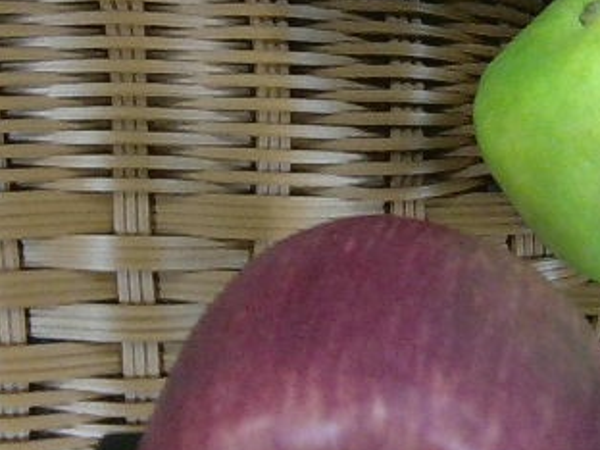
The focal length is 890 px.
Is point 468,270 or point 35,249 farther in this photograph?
point 35,249

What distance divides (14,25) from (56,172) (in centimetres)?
3.5

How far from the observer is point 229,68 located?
0.217m

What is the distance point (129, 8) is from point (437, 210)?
9.1cm

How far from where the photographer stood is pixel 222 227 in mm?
218

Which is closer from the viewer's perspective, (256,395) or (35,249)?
(256,395)

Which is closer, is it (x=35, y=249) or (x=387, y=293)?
(x=387, y=293)

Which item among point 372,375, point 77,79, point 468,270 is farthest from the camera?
point 77,79

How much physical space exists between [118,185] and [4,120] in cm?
3.0

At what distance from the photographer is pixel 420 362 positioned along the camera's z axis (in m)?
0.120

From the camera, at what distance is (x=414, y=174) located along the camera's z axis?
0.222 meters

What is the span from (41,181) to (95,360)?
45 millimetres

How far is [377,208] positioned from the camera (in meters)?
0.224

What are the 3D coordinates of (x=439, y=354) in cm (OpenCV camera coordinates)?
(1.9, 1.7, 12.1)

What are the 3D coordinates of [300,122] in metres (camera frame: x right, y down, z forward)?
(0.000, -0.026, 0.221)

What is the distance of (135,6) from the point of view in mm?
211

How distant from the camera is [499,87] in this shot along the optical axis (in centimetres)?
18.9

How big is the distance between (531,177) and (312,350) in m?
0.082

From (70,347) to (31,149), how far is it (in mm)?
48

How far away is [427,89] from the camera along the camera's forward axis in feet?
0.736

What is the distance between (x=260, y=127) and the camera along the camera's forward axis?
0.216 meters

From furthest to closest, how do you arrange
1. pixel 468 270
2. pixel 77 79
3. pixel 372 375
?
pixel 77 79, pixel 468 270, pixel 372 375

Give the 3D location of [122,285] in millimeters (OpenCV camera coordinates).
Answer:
(-42, 14, 216)
